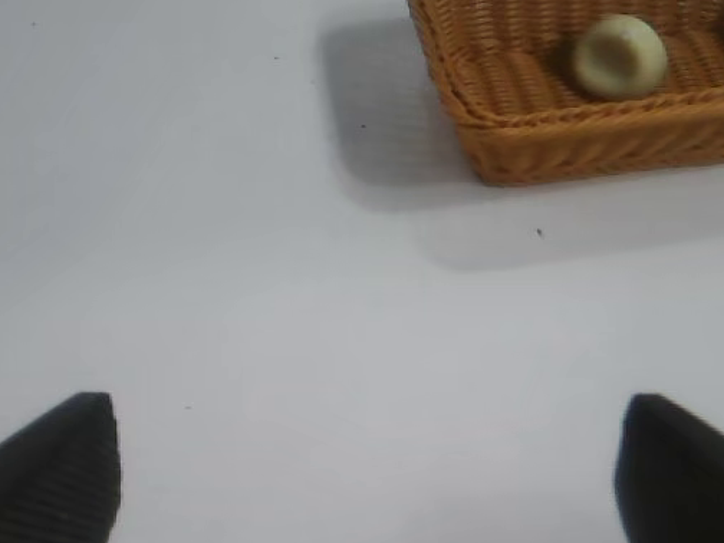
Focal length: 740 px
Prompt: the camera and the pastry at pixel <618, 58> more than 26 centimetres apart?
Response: Yes.

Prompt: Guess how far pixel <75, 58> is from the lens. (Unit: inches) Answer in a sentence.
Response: The z-distance from the camera to pixel <75, 58> is 22 inches.

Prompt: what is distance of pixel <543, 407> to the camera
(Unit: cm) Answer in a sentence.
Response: Seen from the camera, pixel <543, 407> lies at a depth of 37 centimetres.

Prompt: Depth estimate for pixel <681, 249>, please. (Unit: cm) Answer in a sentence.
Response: From the viewpoint of this photo, pixel <681, 249> is 43 centimetres away.

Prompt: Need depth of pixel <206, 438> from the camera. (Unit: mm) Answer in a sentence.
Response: The camera is separated from pixel <206, 438> by 367 millimetres.

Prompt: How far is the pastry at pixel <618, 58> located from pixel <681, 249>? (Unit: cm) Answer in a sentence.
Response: In the real scene, the pastry at pixel <618, 58> and pixel <681, 249> are separated by 13 centimetres, point to point.

